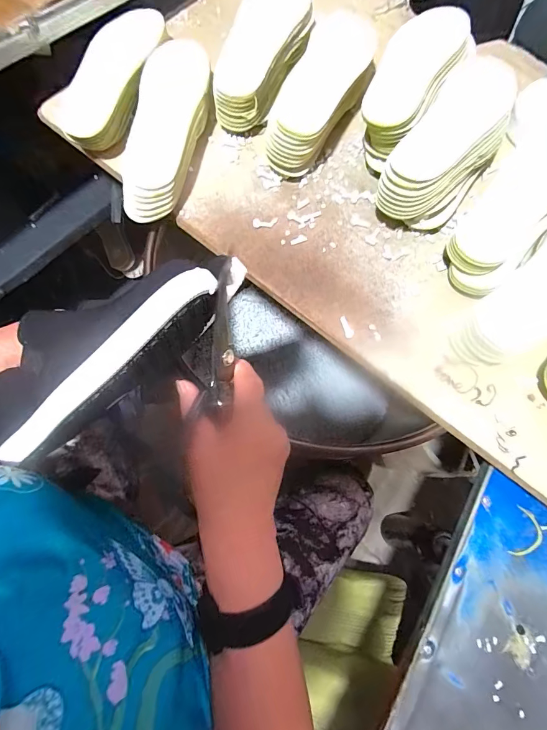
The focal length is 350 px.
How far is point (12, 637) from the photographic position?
0.18 meters

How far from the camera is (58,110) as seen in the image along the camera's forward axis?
51.2 cm

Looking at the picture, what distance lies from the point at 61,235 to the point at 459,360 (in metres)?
0.75

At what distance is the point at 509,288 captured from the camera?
16.31 inches

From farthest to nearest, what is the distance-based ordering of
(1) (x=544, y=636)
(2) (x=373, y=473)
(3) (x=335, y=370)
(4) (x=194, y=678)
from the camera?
(2) (x=373, y=473)
(3) (x=335, y=370)
(1) (x=544, y=636)
(4) (x=194, y=678)

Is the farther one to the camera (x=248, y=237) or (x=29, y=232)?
(x=29, y=232)

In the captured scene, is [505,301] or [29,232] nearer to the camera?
[505,301]

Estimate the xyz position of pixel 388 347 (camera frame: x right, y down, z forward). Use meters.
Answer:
(0.137, -0.021, 0.416)

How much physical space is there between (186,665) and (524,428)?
0.40 metres

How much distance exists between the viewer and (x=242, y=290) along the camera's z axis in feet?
3.13

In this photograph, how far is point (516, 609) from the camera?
389 mm

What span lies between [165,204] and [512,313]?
443 millimetres

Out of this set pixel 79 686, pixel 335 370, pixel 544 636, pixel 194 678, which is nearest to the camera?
pixel 79 686

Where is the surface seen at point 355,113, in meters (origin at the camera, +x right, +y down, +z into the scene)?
(0.122, -0.371, 0.516)

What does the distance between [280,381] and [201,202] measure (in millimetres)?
459

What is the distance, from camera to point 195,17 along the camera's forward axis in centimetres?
56.6

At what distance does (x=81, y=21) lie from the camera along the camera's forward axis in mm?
462

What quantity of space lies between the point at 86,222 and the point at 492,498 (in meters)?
0.83

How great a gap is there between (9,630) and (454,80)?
0.68 m

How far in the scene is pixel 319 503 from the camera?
1.568 ft

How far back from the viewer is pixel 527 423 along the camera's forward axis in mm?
399

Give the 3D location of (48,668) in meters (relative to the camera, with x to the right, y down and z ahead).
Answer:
(-0.113, 0.152, 0.175)
